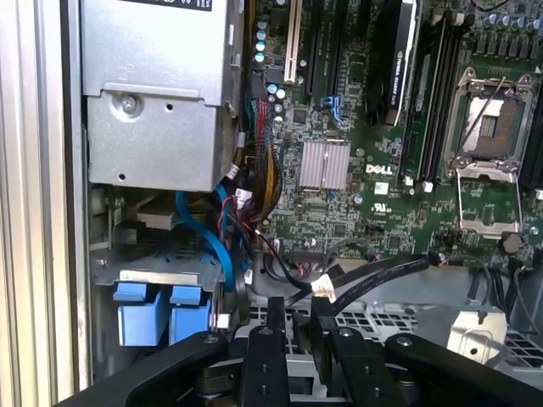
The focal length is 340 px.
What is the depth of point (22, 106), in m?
0.154
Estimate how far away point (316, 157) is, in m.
0.309
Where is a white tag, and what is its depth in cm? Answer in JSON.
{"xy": [322, 289], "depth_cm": 21.5}
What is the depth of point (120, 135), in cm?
16.4
